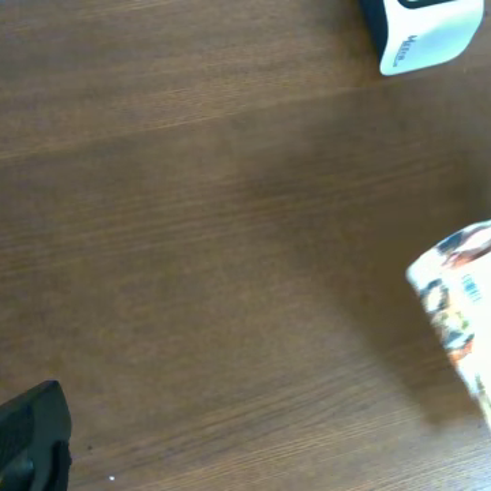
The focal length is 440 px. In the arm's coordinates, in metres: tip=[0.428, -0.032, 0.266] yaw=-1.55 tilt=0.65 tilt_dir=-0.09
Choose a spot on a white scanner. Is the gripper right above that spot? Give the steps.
White scanner: at (423, 29)
Where the gripper would land: (258, 350)
Gap right in the picture ~ 0.130 m
Gap up in the picture ~ 0.268 m
Picture right, in the arm's axes = (cos(yaw), sin(yaw)) = (cos(-1.55), sin(-1.55)) = (0.021, -1.000)
Picture up, in the arm's axes = (-sin(yaw), cos(yaw)) = (1.000, 0.021)
Move = gap right * picture right + gap up * picture up = 0.130 * (0.021, -1.000) + 0.268 * (1.000, 0.021) = (0.271, -0.124) m
New position = tip + move = (0.428, -0.032) + (0.271, -0.124) = (0.699, -0.156) m
Distance to move = sqrt(0.271**2 + (-0.124)**2) = 0.298 m
Lined up (within 0.02 m)? 0.298 >= 0.02, so no
